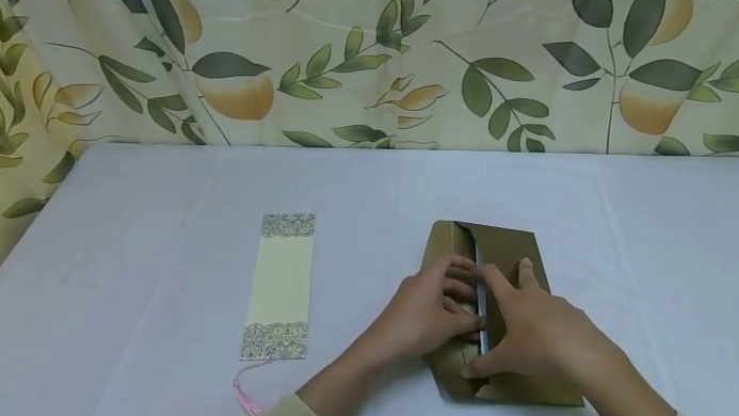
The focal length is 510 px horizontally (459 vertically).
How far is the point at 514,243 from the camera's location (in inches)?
24.16

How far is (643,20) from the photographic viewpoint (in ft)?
1.888

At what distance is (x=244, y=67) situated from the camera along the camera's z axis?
2.122ft

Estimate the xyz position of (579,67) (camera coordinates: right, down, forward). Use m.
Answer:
(0.262, -0.195, 0.619)

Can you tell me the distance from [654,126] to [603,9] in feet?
0.745

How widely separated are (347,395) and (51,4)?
596 mm

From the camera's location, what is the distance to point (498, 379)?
19.93 inches

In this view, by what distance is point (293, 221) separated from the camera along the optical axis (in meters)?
0.675

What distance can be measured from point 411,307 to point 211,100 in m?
0.427

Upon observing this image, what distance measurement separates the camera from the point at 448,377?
0.529 m

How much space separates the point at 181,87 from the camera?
0.685 meters

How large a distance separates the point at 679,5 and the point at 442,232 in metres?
0.395

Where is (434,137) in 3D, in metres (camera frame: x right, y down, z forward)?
(0.096, -0.117, 0.748)

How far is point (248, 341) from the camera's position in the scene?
563 mm

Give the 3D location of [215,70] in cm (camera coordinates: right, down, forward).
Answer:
(-20.3, -20.1, 65.4)

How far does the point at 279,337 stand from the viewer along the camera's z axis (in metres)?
0.563
